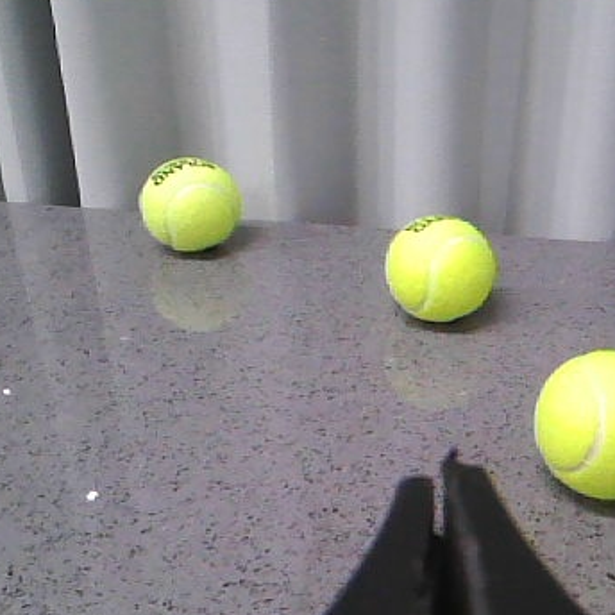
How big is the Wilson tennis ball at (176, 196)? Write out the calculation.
Actual size ≈ 6.6 cm
Opposite edges: (147, 179), (232, 228)
Size in pixels = sqrt((232 - 147)^2 + (228 - 179)^2) = 98 px
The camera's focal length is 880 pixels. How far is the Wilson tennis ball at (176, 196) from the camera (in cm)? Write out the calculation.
Distance = focal length * actual size / size in pixels = 880 * 6.6 / 98 = 59.3 cm
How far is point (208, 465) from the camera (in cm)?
41.7
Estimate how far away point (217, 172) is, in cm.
62.8
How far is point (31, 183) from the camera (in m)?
0.716
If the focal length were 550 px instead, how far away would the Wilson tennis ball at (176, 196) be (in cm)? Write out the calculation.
Distance = focal length * actual size / size in pixels = 550 * 6.6 / 98 = 37.0 cm
